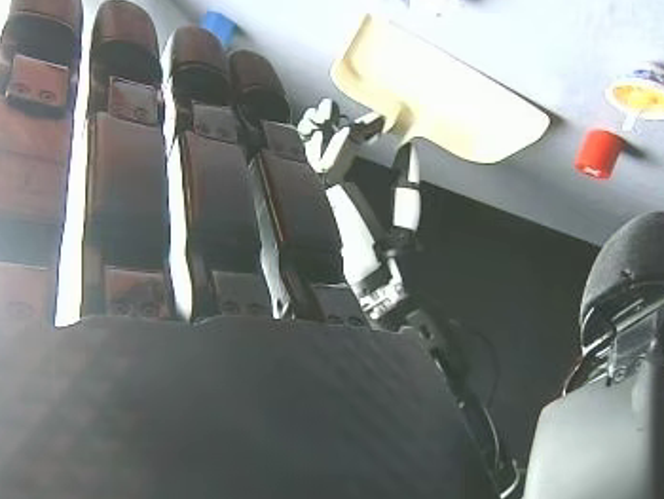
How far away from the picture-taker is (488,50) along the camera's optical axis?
448 millimetres

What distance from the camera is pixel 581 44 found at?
1.280 ft

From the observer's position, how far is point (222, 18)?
61.0 centimetres

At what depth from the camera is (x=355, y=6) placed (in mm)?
473

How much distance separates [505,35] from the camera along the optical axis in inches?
16.45

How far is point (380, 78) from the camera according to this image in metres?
0.56

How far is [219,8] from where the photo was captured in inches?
23.24

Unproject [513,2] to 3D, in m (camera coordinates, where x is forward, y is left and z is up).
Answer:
(0.378, -0.111, 0.151)

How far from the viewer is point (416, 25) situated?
457mm

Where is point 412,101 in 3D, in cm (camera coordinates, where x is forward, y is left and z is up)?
(58.1, -7.6, 13.9)

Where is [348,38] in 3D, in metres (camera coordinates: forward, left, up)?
(0.527, -0.014, 0.179)

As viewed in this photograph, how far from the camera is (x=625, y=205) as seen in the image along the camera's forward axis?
634 mm
